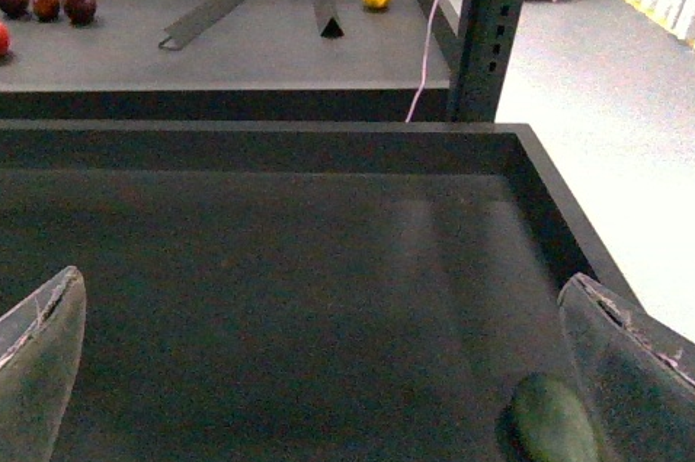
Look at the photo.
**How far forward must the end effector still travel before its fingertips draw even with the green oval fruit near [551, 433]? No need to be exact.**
Roughly 20 centimeters.

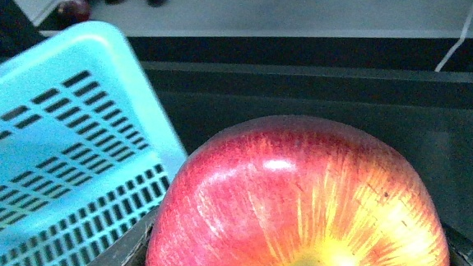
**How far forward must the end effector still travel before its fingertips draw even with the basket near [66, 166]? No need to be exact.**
Roughly 22 centimeters.

